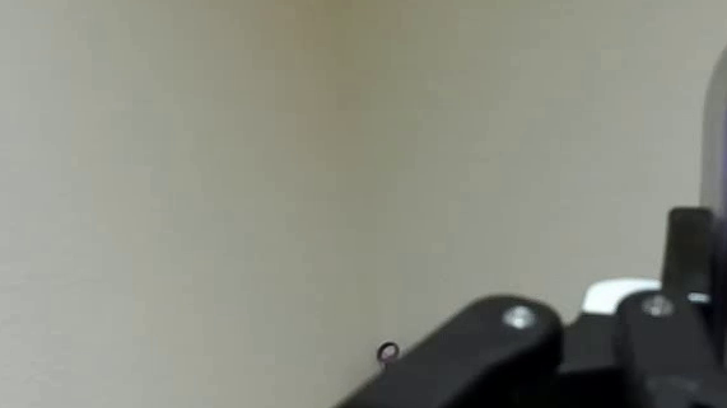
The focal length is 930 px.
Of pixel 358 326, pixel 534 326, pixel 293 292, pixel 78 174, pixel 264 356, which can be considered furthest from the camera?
pixel 358 326

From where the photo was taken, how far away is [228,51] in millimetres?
1371

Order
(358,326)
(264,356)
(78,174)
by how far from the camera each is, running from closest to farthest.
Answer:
1. (78,174)
2. (264,356)
3. (358,326)

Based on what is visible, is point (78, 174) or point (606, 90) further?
point (606, 90)

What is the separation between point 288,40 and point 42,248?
60.7 cm

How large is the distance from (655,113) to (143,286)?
762 millimetres

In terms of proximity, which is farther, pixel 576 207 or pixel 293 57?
pixel 293 57

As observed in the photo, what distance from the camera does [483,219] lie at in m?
1.487

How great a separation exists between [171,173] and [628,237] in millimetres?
655

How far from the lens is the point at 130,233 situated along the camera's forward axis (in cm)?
113.1

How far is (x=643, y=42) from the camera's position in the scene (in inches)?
54.73

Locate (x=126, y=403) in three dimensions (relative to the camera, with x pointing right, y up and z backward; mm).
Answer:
(-245, -213, -1070)

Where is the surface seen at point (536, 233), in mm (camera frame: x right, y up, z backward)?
(270, -46, -1443)

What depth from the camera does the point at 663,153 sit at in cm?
136.0

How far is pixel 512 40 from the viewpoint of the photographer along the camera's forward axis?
149.2 cm

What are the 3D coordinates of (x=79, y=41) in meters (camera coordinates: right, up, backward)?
(-0.312, 0.185, -1.132)

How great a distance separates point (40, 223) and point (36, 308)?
8.9 centimetres

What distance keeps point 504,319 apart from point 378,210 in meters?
1.449

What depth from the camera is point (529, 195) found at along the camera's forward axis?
1455 mm

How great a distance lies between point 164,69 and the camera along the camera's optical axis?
124.5 cm

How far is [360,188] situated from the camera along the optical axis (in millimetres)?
1590

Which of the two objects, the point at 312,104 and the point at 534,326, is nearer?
the point at 534,326

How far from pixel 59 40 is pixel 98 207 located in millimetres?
190
